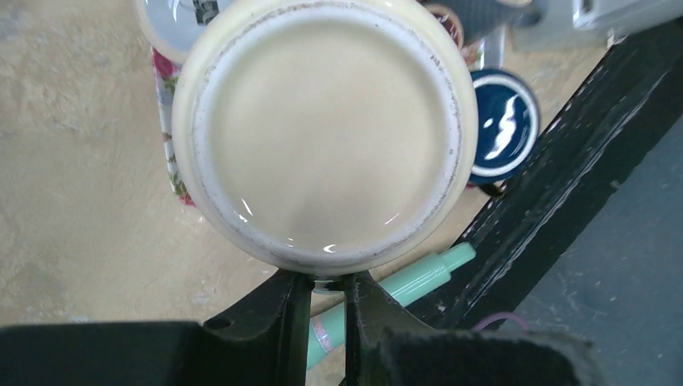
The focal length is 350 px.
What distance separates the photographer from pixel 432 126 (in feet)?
0.30

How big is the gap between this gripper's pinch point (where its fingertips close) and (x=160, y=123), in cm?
20.6

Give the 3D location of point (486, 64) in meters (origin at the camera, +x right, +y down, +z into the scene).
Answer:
(0.129, -0.122, 0.320)

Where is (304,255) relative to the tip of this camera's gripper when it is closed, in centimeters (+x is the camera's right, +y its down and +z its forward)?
(-0.4, -0.7, -5.0)

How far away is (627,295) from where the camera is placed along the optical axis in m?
0.41

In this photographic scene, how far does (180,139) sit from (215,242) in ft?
0.82

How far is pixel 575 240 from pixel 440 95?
0.38 metres

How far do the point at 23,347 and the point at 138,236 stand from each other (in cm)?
31.7

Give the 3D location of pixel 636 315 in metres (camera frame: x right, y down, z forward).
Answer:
(0.354, 0.147, 0.419)

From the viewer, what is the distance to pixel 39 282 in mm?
301

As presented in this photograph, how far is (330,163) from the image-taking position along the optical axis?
0.09 metres

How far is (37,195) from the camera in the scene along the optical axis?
285mm

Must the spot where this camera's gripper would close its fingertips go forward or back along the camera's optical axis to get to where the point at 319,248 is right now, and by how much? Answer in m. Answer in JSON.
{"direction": "back", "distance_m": 0.050}

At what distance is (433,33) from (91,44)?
298mm

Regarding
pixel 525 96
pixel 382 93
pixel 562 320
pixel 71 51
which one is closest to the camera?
pixel 382 93

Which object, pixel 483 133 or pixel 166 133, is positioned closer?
pixel 483 133

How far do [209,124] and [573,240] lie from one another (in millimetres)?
414

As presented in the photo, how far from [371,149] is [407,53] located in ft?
0.08

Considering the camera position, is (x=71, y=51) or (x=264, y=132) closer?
(x=264, y=132)

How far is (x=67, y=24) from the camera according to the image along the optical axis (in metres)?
0.26

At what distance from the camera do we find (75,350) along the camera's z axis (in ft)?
0.10

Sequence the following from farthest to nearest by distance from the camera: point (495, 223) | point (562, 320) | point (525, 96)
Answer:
1. point (562, 320)
2. point (495, 223)
3. point (525, 96)

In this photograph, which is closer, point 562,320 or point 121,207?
point 121,207

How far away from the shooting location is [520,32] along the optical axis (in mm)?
311

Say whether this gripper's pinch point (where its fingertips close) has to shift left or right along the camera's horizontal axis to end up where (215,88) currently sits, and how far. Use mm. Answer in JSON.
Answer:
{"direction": "left", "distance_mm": 24}

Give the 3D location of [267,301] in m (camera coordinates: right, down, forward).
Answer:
(-0.020, 0.026, 0.086)

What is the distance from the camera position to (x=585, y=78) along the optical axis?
347 millimetres
